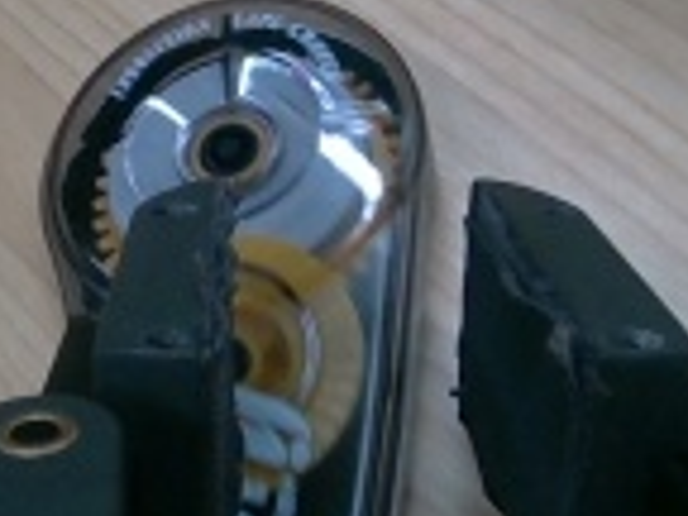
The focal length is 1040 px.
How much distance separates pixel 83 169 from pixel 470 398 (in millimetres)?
59

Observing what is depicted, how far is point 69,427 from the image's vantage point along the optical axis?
0.067 m

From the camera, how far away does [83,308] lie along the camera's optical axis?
114 millimetres

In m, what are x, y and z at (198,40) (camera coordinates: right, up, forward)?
(-0.020, 0.030, 0.139)

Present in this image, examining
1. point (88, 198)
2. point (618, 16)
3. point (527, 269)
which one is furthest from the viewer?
point (618, 16)

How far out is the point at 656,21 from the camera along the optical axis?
0.469 feet

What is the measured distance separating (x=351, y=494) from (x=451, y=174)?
4.9 centimetres

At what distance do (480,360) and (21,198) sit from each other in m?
0.084

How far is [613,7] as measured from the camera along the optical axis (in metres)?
0.146

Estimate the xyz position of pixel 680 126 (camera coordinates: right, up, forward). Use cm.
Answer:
(4.2, 1.7, 13.4)

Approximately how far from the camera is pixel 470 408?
0.312ft

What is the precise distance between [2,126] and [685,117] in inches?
3.88

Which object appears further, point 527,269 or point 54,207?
point 54,207

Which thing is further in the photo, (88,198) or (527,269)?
(88,198)

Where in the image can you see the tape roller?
(250, 226)

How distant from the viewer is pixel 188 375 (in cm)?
7.0

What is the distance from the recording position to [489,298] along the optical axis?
0.291 ft

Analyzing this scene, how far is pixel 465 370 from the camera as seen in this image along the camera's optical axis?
0.095 meters
